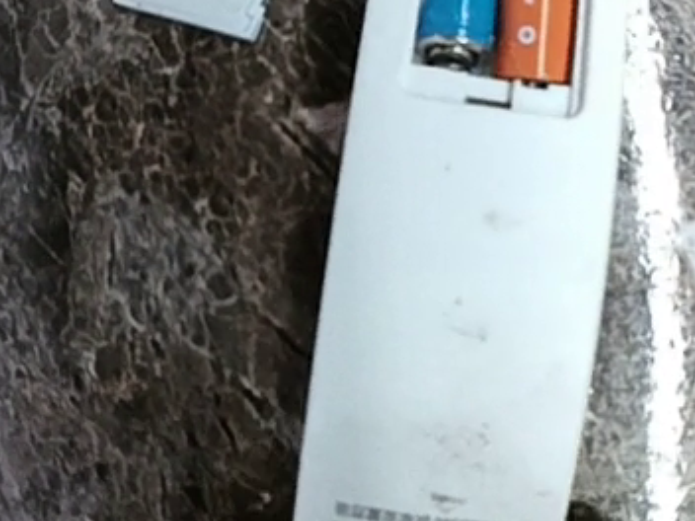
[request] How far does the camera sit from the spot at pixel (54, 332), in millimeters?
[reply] 111 millimeters.
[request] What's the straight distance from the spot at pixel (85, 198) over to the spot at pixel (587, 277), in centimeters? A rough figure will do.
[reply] 8 centimeters.
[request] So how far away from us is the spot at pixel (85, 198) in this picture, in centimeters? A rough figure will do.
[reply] 11 centimeters.
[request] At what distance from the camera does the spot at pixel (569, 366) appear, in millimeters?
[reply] 80 millimeters.
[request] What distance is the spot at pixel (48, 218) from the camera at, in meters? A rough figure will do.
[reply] 0.11 meters.
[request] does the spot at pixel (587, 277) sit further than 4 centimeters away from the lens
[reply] Yep.
